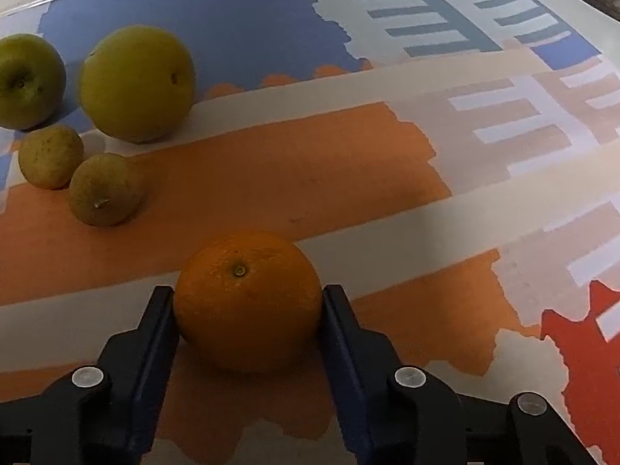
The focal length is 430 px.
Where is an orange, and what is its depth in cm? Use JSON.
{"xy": [246, 304], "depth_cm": 9.5}
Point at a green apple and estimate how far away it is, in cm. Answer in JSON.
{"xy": [21, 70], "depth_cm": 17.2}
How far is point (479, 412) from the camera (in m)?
0.064
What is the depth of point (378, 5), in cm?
25.1
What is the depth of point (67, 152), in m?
0.158
